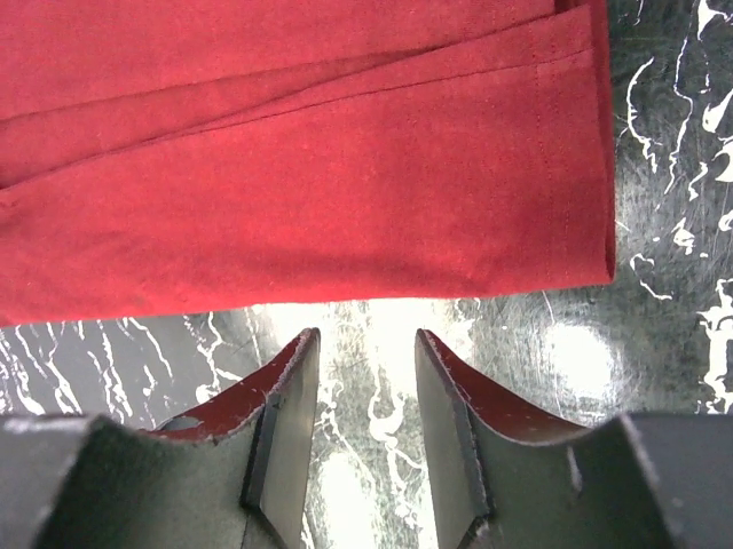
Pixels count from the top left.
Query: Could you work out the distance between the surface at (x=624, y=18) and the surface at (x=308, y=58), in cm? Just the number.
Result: 12.6
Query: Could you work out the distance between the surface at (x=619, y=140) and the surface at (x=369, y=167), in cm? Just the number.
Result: 10.3
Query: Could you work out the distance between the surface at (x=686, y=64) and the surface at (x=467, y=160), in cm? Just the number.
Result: 8.2
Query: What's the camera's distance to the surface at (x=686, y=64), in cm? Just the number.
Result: 15.7
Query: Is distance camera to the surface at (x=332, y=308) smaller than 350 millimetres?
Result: Yep.
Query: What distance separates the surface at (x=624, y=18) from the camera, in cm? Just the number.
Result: 15.9
